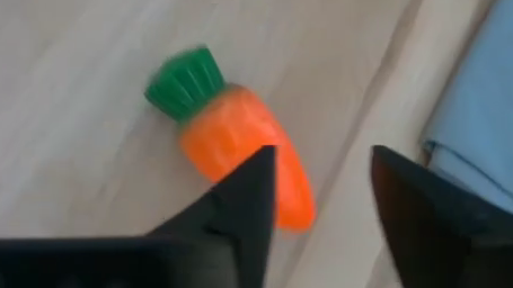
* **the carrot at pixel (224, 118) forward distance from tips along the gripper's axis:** 4.7 centimeters
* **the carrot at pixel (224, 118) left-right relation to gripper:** Left
